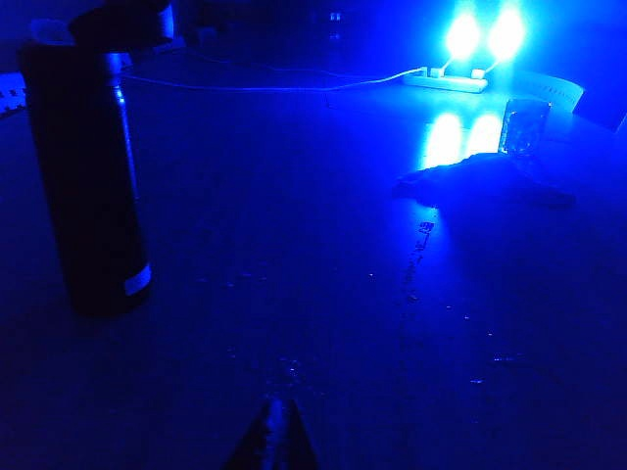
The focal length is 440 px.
> Which is farther from the spot the photo was taken from, the spot at column 506, row 307 or the spot at column 438, row 100?
The spot at column 438, row 100.
> Tell me how much more distant the spot at column 325, row 102 is than the spot at column 187, row 400. Round it.
~96 centimetres.
> How far apart are the spot at column 414, row 104 and the spot at column 506, row 307 in real space, point to point? Round it.
~98 centimetres.
> Which one is more distant from the lens: the spot at column 414, row 104 or the spot at column 53, row 141?
The spot at column 414, row 104.
